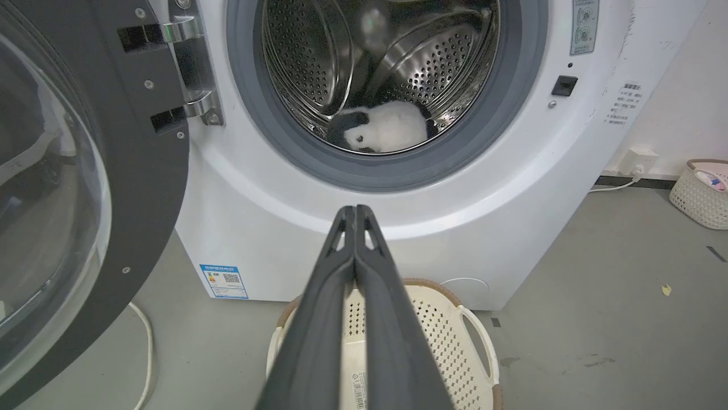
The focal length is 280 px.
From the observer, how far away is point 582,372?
510 mm

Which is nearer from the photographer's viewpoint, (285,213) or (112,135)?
(112,135)

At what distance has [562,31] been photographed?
272mm

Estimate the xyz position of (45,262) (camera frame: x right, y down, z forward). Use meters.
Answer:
(-0.284, 0.060, 0.241)

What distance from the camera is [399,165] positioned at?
0.413 metres

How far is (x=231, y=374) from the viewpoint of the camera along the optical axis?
0.488 metres

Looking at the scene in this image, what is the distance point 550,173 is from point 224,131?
0.428 metres

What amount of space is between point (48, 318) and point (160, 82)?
0.210 m

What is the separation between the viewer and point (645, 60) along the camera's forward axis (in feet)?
0.872

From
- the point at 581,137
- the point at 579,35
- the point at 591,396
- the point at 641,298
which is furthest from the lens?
the point at 641,298

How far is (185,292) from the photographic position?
1.976ft

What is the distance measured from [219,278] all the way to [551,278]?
77.3cm

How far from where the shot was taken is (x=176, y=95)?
0.895ft

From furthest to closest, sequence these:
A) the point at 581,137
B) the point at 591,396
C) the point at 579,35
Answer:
the point at 591,396, the point at 581,137, the point at 579,35

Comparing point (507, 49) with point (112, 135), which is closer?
point (112, 135)

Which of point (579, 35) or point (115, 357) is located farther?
point (115, 357)

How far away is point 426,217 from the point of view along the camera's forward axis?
43.0cm

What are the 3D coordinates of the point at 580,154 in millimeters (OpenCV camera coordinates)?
(282, -53, 335)

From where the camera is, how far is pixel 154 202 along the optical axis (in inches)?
11.50

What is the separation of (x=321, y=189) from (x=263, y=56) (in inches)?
7.32

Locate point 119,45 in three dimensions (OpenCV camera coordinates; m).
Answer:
(-0.194, -0.124, 0.219)

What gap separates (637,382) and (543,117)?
584 millimetres

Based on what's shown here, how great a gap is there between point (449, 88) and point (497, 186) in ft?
1.090
